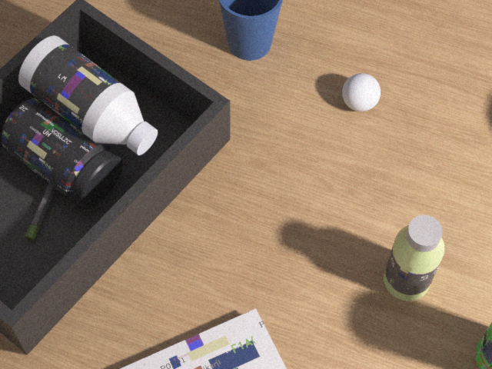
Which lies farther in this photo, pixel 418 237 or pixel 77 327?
pixel 77 327

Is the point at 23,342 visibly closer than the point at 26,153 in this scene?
Yes

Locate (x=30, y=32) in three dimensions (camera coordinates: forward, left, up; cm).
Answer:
(114.0, 23.7, 16.7)

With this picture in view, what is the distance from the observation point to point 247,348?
0.955 metres

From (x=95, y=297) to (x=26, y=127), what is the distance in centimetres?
17.8

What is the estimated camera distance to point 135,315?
0.988 m

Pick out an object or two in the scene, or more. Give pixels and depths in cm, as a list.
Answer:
- ball (361, 92): 106.4 cm

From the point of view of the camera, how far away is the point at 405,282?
0.961m

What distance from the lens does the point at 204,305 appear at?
993mm

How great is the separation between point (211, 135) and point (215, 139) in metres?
0.016

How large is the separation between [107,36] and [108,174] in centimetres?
15.2

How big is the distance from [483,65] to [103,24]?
41.0cm

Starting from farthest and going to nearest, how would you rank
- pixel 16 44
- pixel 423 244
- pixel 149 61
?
pixel 16 44 → pixel 149 61 → pixel 423 244

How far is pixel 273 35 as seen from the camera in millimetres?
1108

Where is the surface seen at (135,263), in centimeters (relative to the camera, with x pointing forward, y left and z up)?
(101.3, 10.8, -7.7)

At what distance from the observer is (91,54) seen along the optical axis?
3.686 ft

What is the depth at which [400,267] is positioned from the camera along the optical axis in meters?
0.943

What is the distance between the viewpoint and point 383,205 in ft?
3.429
